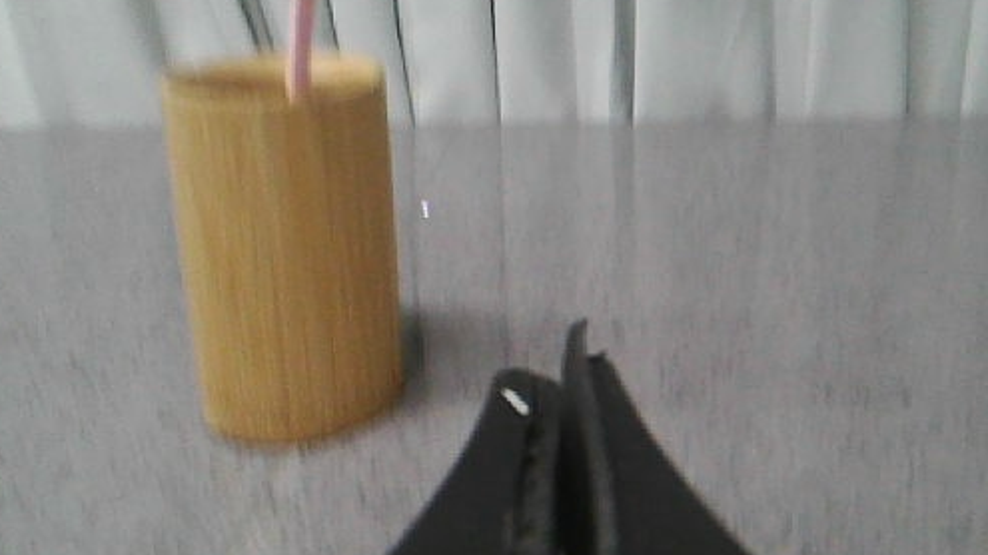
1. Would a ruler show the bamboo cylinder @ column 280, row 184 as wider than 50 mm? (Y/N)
Y.
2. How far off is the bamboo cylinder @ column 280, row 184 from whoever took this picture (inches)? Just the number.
13.3
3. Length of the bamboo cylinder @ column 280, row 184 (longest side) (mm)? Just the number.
151
